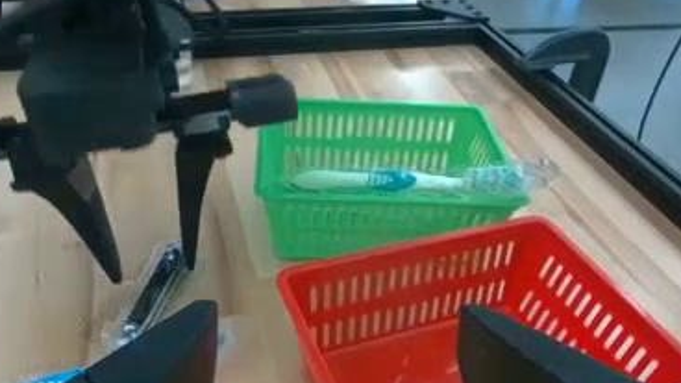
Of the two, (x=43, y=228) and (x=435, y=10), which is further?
(x=435, y=10)

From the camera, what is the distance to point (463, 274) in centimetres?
32.5

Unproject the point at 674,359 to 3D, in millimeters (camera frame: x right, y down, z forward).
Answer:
(140, 71, 259)

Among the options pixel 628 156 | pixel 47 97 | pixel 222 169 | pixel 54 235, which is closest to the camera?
pixel 47 97

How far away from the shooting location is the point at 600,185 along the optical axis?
0.465 metres

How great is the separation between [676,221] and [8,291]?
43.3 cm

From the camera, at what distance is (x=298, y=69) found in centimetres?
58.1

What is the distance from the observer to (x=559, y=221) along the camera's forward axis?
0.424 m

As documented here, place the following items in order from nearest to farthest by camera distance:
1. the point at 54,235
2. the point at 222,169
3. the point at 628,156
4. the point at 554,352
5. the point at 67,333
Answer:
the point at 554,352 → the point at 67,333 → the point at 54,235 → the point at 222,169 → the point at 628,156

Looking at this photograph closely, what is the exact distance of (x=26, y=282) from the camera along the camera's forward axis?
1.068ft

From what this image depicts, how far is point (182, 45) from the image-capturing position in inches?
22.01

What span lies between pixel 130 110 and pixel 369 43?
43.2 centimetres

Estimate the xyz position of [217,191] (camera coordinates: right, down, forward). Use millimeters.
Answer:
(-86, 0, 413)

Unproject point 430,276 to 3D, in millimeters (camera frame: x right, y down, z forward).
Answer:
(46, 45, 316)

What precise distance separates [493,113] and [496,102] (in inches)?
0.98

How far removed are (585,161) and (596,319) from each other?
22.4 centimetres

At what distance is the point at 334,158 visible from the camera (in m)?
0.436

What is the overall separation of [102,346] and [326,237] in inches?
5.50

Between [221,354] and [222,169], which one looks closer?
[221,354]

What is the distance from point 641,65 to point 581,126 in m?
2.674

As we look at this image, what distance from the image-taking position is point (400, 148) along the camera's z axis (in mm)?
440

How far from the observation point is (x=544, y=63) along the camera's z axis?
22.84 inches

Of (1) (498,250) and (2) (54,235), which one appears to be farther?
(2) (54,235)
